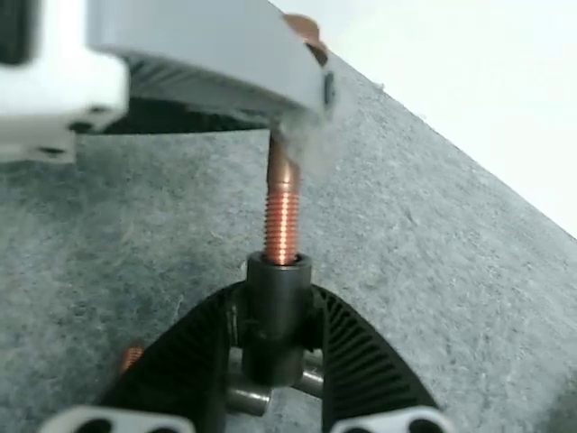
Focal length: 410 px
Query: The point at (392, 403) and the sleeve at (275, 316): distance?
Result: 0.041 m
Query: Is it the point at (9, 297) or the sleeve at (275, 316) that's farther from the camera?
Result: the point at (9, 297)
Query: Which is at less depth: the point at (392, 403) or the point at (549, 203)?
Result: the point at (392, 403)
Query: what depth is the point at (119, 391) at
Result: 0.077 m
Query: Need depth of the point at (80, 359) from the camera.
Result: 0.174 m
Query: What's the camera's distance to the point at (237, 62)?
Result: 0.064 m
